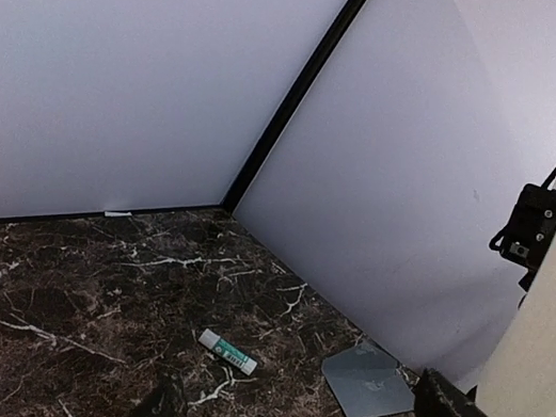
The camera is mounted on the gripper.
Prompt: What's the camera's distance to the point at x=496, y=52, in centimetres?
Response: Estimated at 67.0 centimetres.

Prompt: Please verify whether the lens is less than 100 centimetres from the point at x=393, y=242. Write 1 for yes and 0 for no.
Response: 1

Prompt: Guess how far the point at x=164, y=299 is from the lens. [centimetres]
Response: Looks like 54.3 centimetres.

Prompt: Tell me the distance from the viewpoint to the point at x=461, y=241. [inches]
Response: Looks like 29.2 inches.

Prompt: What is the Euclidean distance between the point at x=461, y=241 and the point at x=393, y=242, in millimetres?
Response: About 160 millimetres apart.

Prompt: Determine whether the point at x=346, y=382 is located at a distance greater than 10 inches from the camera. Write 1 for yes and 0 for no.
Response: 1

